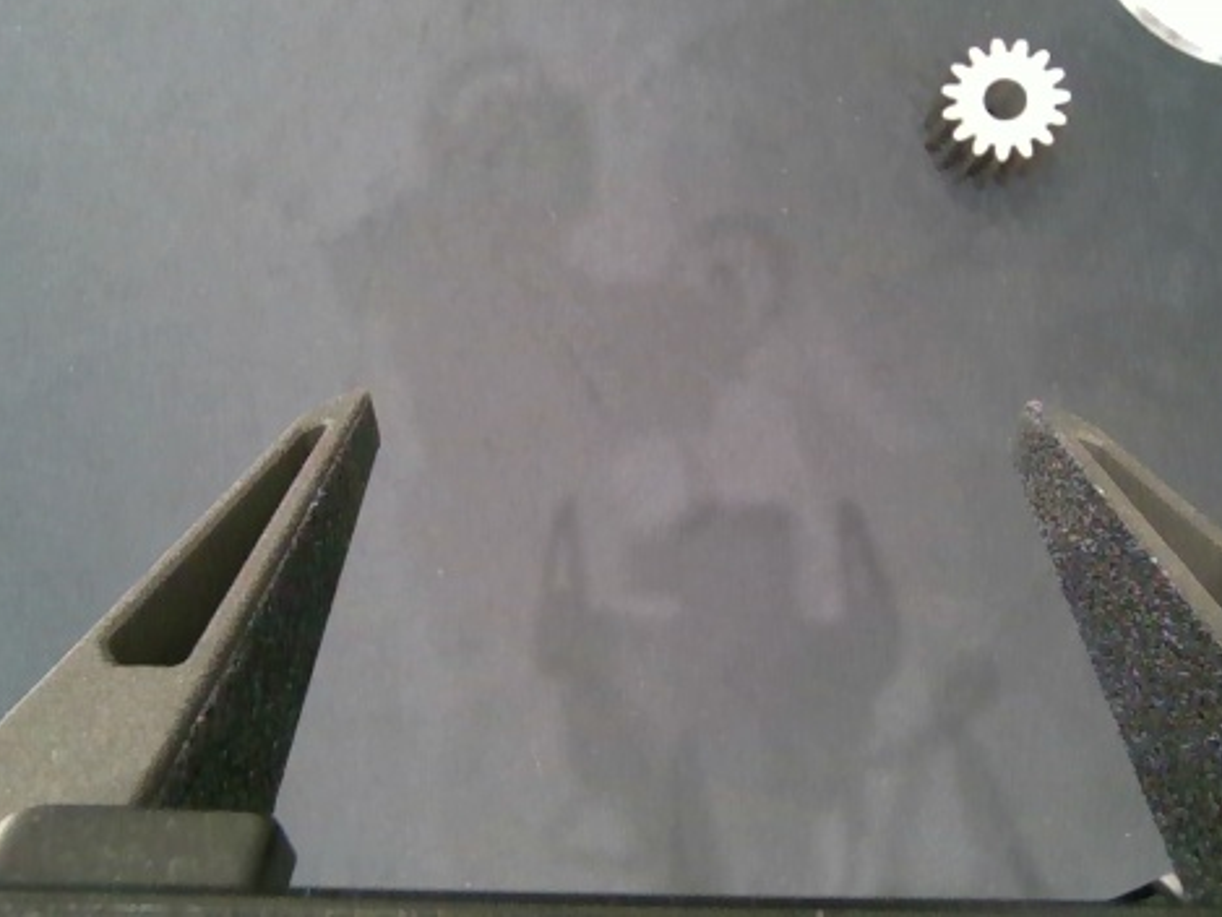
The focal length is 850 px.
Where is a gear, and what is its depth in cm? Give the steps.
Position in the image: (999, 118)
Opposite edges: (945, 88), (1052, 129)
Size in pixels = √((1052 − 945)² + (129 − 88)²) = 115 px
Real size ≈ 3.9 cm
Depth = focal length × real size ÷ size in pixels = 850 × 3.9 ÷ 115 = 28.8 cm
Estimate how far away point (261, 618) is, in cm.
8.4
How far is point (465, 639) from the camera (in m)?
0.33
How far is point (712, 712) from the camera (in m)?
0.32
